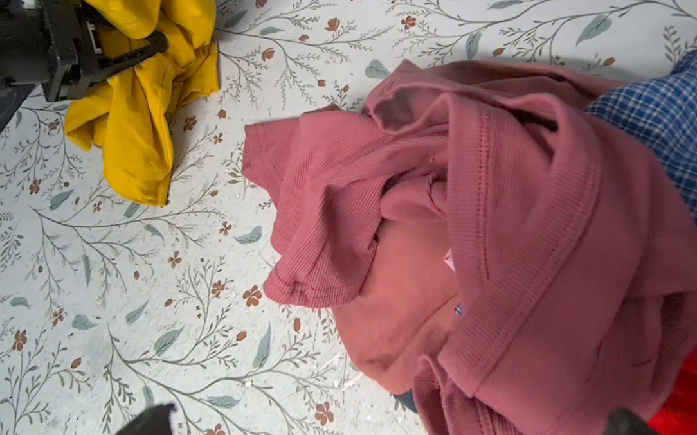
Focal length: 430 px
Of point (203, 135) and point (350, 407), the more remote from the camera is point (203, 135).
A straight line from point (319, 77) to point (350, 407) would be 27.0 cm long.
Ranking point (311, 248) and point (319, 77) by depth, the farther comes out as point (319, 77).
